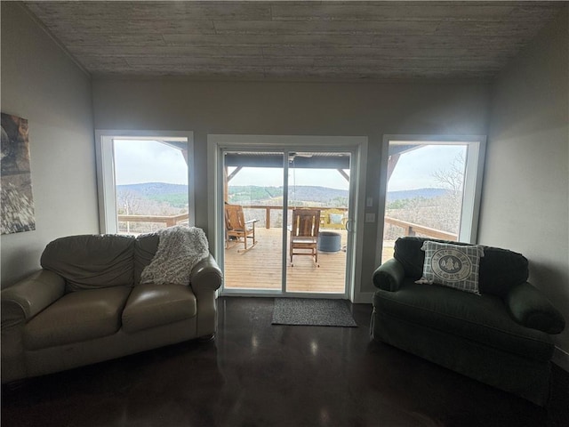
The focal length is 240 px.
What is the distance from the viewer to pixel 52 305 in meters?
1.85

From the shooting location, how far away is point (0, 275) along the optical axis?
1.90 metres

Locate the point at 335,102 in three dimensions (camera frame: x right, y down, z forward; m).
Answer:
(0.58, -1.26, 2.77)

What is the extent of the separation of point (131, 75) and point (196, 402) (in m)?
3.20

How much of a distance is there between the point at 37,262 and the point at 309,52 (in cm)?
323

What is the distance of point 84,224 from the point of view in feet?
9.00

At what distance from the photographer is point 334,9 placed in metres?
1.99

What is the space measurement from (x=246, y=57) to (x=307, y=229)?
2008 millimetres

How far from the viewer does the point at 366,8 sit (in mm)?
1974

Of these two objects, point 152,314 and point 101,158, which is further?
point 101,158

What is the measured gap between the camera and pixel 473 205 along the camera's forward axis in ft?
9.33

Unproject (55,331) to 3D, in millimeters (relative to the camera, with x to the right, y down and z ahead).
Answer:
(-1565, 805, 1666)

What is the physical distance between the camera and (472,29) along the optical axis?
7.04 ft

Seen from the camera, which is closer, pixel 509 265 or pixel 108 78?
pixel 509 265

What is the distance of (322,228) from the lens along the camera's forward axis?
10.2 feet

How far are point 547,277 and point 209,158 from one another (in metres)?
3.42

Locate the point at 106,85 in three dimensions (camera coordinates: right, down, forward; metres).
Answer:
(-2.02, -1.44, 2.76)

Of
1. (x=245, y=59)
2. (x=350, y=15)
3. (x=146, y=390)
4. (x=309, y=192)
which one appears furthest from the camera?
(x=309, y=192)

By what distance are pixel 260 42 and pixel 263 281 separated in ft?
8.73

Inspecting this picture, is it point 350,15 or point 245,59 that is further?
point 245,59

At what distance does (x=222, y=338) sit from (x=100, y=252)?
1414 mm

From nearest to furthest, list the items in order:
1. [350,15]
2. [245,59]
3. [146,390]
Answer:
1. [146,390]
2. [350,15]
3. [245,59]

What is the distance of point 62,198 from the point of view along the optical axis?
2449mm
